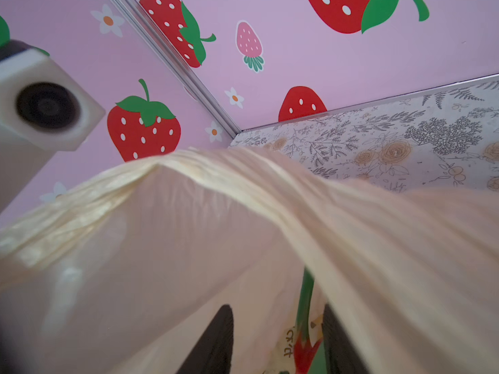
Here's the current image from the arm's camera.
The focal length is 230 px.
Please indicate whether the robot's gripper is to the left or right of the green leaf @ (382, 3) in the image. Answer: left
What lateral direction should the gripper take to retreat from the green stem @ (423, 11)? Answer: left
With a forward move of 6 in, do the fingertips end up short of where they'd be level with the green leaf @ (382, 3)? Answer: yes
